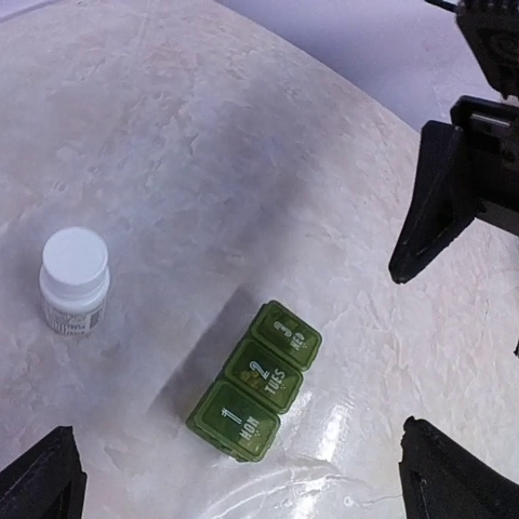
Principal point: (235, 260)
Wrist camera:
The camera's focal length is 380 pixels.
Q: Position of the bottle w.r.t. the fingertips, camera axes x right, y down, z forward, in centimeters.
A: (-6.7, -4.5, 5.3)
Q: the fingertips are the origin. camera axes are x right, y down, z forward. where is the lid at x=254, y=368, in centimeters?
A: (0.8, 0.5, 9.9)
